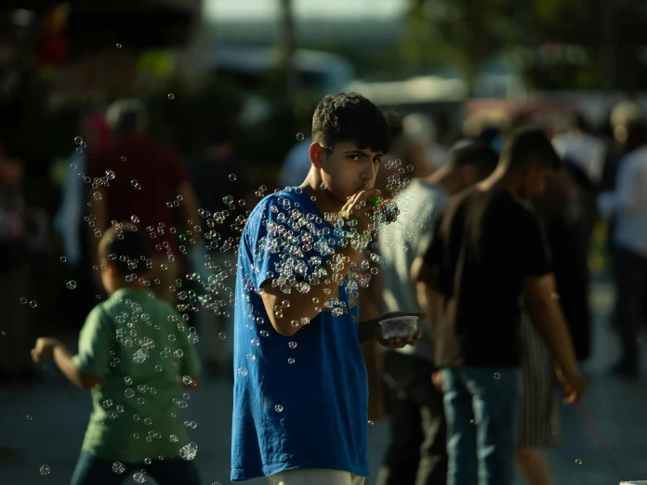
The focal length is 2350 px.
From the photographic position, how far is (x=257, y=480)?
41.9 ft

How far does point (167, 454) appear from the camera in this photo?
8.49 metres

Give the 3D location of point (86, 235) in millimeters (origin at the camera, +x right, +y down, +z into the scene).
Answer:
(-1848, -54, 18334)

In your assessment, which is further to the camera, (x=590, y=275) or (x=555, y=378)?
(x=590, y=275)

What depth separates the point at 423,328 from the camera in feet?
35.4

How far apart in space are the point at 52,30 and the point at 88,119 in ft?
16.2

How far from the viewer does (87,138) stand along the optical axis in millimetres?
20319

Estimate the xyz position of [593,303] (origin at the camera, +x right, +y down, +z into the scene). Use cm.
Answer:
(331, 75, 2877)

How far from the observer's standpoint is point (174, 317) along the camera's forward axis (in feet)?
28.9

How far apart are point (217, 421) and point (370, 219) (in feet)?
33.1

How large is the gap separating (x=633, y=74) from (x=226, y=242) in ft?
225

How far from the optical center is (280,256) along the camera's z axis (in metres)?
6.10

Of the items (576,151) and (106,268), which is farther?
(576,151)

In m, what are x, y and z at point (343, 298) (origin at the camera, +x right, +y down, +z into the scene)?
(0.06, 0.16, 6.61)

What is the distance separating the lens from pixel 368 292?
1056cm

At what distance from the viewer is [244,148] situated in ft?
85.6

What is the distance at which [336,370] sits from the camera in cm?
653

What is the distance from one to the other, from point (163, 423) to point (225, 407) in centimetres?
841

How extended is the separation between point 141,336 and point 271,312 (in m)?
2.43

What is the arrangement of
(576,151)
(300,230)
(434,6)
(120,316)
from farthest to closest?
1. (434,6)
2. (576,151)
3. (120,316)
4. (300,230)

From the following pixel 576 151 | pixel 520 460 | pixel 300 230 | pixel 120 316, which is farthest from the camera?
pixel 576 151

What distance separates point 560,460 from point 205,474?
2.30 m

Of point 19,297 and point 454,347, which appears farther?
point 19,297
